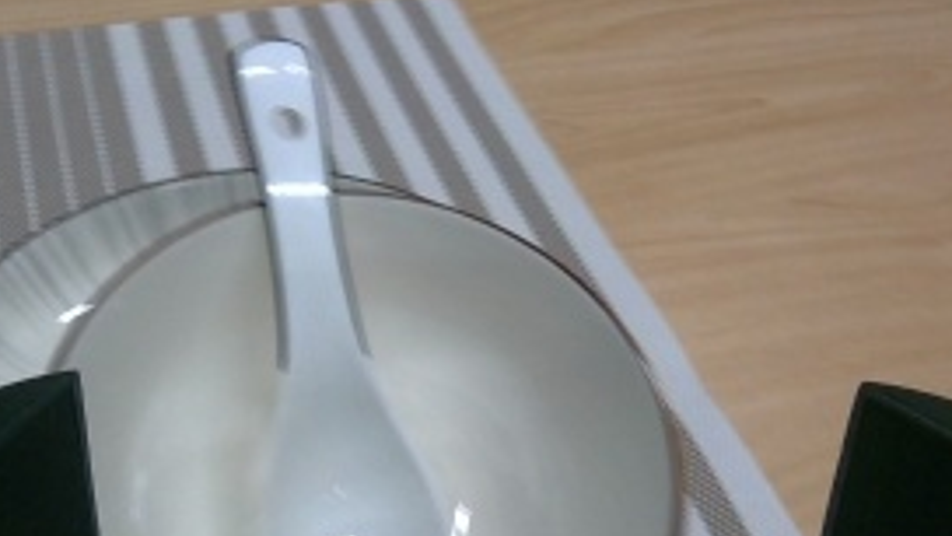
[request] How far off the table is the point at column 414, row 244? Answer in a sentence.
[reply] Relative to the table, the height of the point at column 414, row 244 is 0.070m.
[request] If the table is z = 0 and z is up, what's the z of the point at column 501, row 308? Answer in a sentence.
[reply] Relative to the table, the height of the point at column 501, row 308 is 0.064m.
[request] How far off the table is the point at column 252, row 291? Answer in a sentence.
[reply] Relative to the table, the height of the point at column 252, row 291 is 0.065m.
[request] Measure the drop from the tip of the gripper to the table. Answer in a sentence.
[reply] To bring its tips level with the table, the hand must descend 0.096m.
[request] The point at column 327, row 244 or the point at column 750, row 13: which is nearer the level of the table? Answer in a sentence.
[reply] The one that's lower is the point at column 750, row 13.
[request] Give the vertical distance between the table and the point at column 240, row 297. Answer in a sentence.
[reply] Measured up from the table, the point at column 240, row 297 is at 0.065m.
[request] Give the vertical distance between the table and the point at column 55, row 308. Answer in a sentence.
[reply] Measured up from the table, the point at column 55, row 308 is at 0.022m.
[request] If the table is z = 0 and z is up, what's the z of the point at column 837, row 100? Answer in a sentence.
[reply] Measured up from the table, the point at column 837, row 100 is at 0.000m.
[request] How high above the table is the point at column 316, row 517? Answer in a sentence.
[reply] Relative to the table, the height of the point at column 316, row 517 is 0.040m.
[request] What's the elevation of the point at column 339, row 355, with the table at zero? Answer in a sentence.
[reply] Relative to the table, the height of the point at column 339, row 355 is 0.059m.
